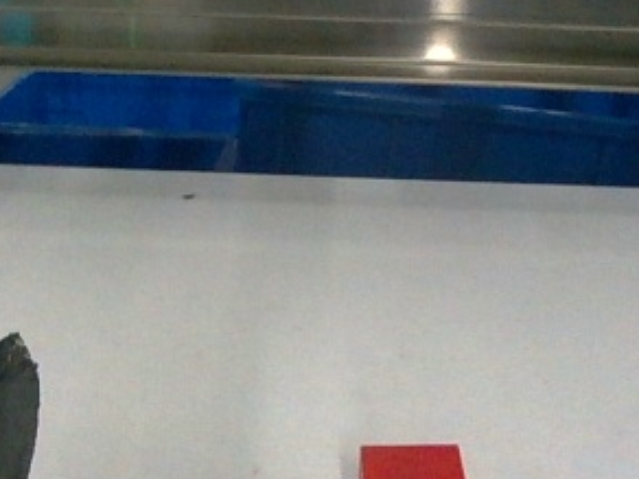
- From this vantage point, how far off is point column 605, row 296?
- That's 444 millimetres.
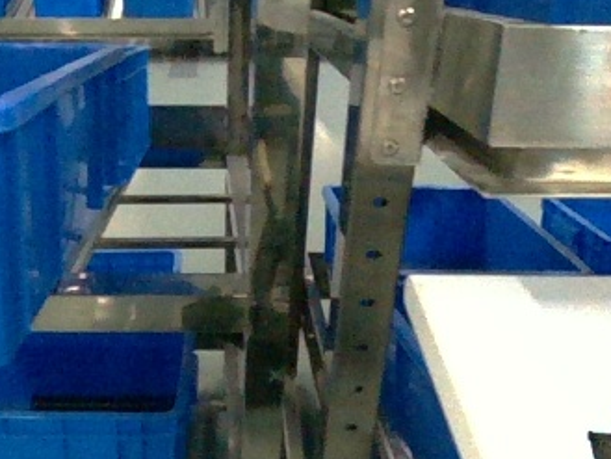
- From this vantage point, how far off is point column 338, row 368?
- That's 716 millimetres.
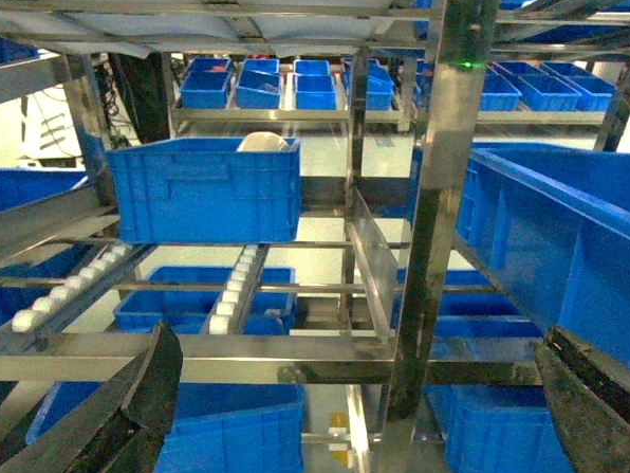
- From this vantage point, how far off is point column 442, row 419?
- That's 822 millimetres.
